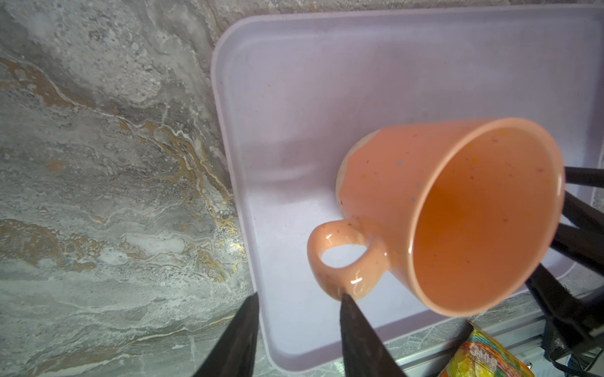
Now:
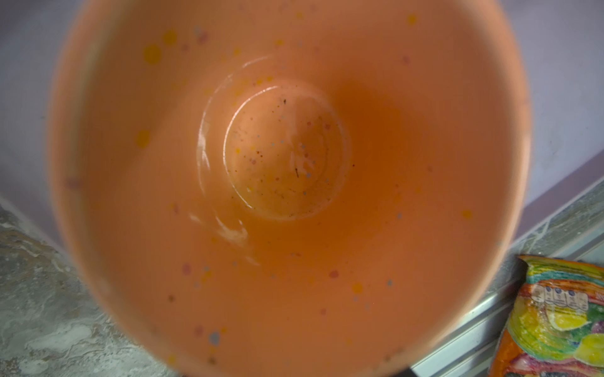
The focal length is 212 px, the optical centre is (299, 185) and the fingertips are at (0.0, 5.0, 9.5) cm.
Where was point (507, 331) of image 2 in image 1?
[446, 372]
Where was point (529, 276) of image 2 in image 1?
[472, 336]
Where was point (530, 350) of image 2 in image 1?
out of view
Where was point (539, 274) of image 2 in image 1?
[477, 337]
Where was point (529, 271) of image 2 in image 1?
[473, 333]
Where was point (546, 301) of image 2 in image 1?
[476, 356]
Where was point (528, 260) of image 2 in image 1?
[474, 325]
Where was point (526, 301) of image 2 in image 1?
[465, 352]
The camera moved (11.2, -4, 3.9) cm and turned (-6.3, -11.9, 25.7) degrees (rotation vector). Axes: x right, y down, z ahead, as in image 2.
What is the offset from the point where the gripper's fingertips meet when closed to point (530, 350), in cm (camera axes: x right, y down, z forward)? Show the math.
In image 1: out of view, so can't triangulate
Estimated depth ≈ 16.5 cm
Right of the camera ≈ 18.1 cm
Down from the camera ≈ 12.1 cm
From the fingertips = (right, down, depth) − fingertips = (18.1, 12.1, 16.5) − (0.0, 5.0, 9.5) = (18.1, 7.1, 7.0) cm
If I closed now, would that point be between the fingertips? no
